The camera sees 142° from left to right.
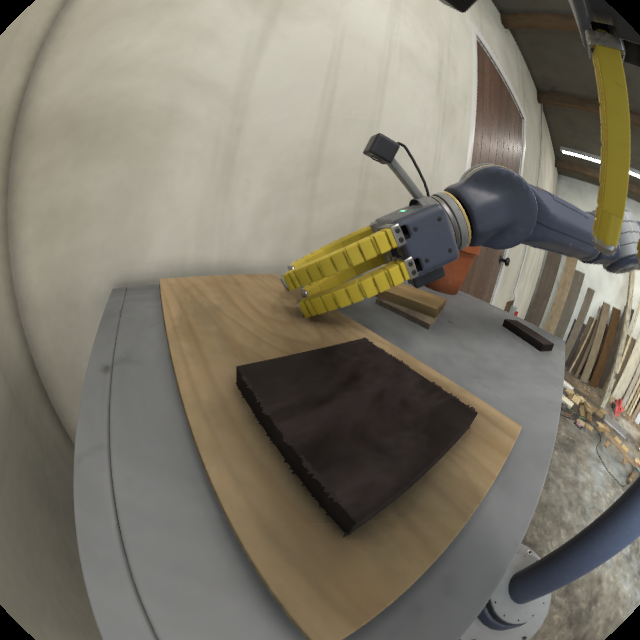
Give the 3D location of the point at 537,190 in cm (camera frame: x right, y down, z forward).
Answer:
(23.7, -14.1, 18.5)

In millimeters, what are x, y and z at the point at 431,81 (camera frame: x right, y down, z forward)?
(300, -642, 436)

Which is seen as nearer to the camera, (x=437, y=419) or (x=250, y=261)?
(x=437, y=419)

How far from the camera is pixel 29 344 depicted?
213 millimetres

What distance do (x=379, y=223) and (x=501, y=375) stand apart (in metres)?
0.211

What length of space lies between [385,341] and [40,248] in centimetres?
45.6

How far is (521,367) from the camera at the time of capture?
9.98 inches

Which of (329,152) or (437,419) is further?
(329,152)

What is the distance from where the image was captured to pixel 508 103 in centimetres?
73.6

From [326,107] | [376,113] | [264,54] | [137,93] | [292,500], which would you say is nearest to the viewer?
[292,500]

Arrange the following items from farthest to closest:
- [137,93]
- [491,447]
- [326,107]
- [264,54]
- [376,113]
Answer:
[376,113] > [326,107] > [264,54] > [137,93] > [491,447]

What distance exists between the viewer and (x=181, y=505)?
81mm

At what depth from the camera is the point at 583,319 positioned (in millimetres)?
2179

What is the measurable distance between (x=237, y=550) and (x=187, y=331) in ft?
0.524

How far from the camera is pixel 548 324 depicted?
8.457 feet

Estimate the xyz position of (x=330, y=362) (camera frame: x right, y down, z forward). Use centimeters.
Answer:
(0.6, 2.6, 15.5)

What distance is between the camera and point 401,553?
6.3 centimetres

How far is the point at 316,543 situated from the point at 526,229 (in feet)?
0.974

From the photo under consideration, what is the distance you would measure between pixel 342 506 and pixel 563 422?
258.1 cm

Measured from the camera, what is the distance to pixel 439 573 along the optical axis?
63 millimetres

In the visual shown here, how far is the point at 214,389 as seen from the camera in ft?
0.438

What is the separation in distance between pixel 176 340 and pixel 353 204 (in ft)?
1.413

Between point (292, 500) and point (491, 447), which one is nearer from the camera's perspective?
point (292, 500)
